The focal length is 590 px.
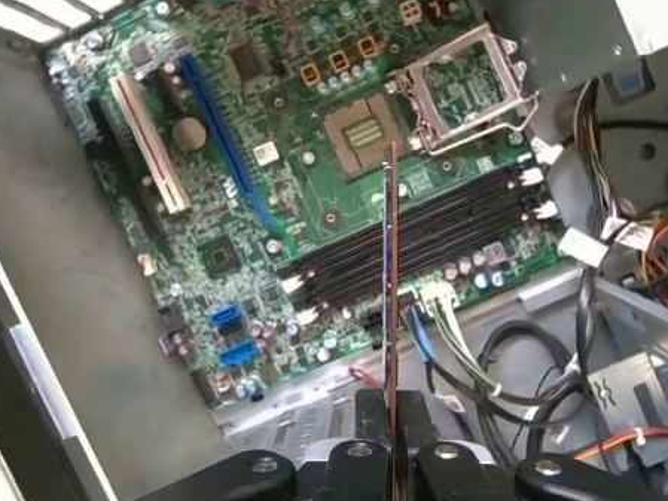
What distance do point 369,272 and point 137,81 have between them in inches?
7.11

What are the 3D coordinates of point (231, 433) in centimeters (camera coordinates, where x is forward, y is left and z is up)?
(38.1, 6.5, -11.7)

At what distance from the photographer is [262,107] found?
0.35m

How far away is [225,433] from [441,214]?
195 mm

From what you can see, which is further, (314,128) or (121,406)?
(314,128)

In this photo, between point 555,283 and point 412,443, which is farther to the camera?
point 555,283

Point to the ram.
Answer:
[389,295]

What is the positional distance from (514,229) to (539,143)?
0.176ft

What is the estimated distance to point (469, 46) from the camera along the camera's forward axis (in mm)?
333

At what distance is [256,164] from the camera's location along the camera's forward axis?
35.3 cm

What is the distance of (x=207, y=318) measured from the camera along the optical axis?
36.7 centimetres

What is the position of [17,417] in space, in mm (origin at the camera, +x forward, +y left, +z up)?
(215, 114, -60)

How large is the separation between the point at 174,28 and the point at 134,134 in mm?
67

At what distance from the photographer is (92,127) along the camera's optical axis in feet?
1.17

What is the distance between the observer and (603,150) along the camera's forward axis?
346 millimetres

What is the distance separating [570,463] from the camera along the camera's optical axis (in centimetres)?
11.4

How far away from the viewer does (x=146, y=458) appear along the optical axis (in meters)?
0.29

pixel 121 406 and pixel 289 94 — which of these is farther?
pixel 289 94
